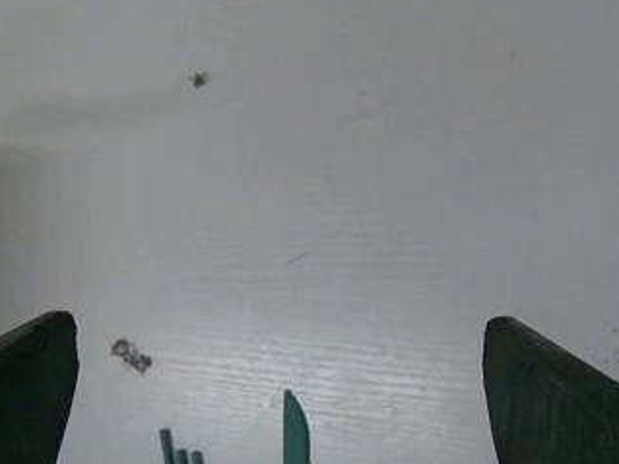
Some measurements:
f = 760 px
**The surface at (503, 22) and the surface at (28, 288): how much farther off is the second one?**
81 millimeters

**Is the surface at (20, 125) farther from the camera than the surface at (540, 187)?**
Yes

**Which is the more distant of the surface at (482, 98) and the surface at (41, 185)?**
The surface at (41, 185)

**If I'm looking through this camera, how far away is the surface at (550, 28)?**
383 millimeters

**Measure the straight-line distance from the surface at (540, 187) to the surface at (28, 288).**
312 millimeters

**Using depth, how far is the surface at (503, 22) from the surface at (20, 125)?**
314 millimeters

